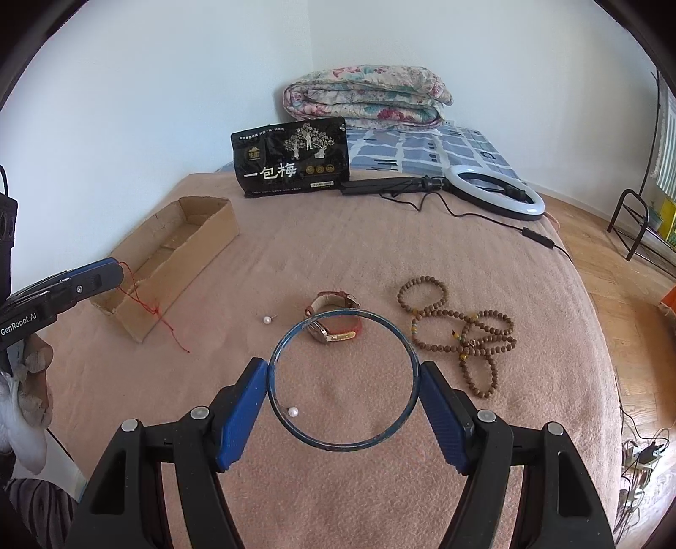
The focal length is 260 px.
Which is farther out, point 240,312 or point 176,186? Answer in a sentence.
Of the two, point 240,312 and point 176,186, the farther is point 176,186.

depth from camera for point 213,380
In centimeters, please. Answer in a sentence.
Relative to the camera, point 213,380 sits at a depth of 23.5 centimeters.

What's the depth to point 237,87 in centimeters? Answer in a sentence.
Point 237,87 sits 71.3 centimeters from the camera.

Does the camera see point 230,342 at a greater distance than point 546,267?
no

